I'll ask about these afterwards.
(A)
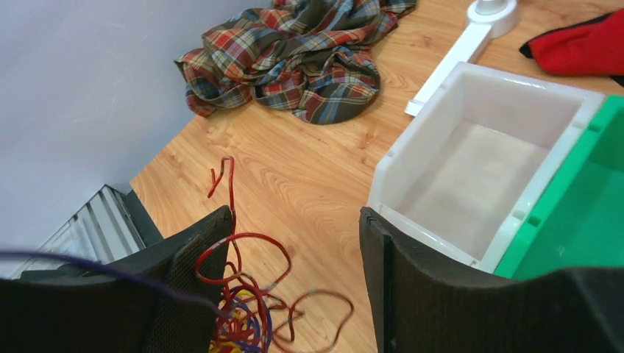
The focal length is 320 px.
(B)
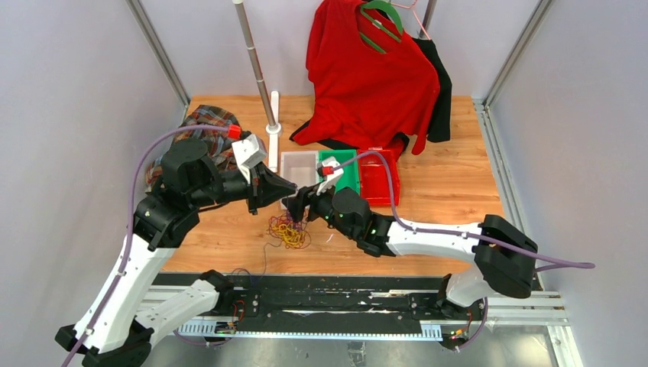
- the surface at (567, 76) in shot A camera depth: 34 centimetres
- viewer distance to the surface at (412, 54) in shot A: 45 centimetres
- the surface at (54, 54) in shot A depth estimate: 45 centimetres
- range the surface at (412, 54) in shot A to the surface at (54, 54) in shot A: 51 centimetres
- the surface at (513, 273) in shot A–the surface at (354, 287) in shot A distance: 15 centimetres
